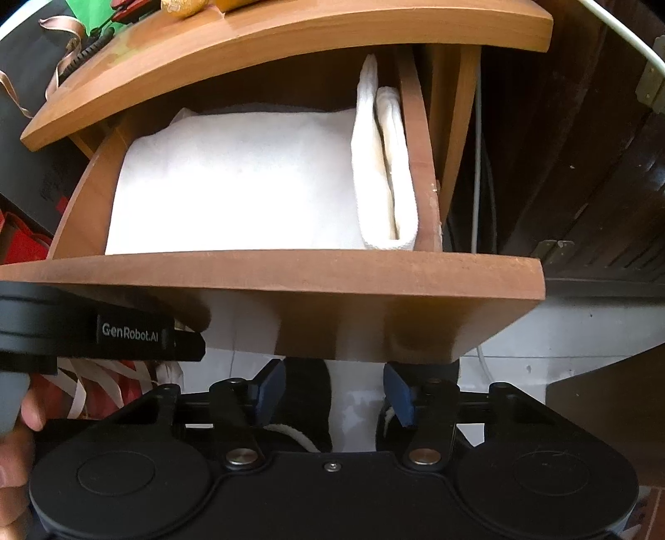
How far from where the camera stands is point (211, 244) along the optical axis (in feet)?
0.79

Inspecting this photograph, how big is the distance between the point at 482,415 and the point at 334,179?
0.683ft

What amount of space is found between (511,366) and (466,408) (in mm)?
473

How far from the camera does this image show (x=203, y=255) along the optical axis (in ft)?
0.33

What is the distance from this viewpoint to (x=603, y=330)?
0.45m

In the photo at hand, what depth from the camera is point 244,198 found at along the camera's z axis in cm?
24.4

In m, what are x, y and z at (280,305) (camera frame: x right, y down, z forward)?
(-0.019, 0.005, 0.102)

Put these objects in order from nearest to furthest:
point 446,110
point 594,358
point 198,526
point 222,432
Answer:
point 198,526 → point 222,432 → point 446,110 → point 594,358

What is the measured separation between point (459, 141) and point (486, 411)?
24.2 centimetres

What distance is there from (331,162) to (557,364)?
20.14 inches

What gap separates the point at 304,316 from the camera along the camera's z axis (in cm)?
11.2

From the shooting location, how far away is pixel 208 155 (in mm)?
249

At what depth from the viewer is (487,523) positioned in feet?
0.12

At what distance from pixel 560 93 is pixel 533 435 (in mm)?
214

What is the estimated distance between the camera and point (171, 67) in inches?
5.05

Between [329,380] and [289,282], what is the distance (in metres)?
0.41

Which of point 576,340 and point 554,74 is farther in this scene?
point 576,340

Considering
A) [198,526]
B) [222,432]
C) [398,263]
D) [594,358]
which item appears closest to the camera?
[198,526]

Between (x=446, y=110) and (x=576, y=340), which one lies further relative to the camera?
(x=576, y=340)

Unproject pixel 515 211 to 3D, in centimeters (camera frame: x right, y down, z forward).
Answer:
(17.4, -7.8, 26.0)

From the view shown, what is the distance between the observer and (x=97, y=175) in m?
0.23

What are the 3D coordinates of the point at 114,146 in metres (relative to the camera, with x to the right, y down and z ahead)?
(-0.237, -0.155, 0.242)
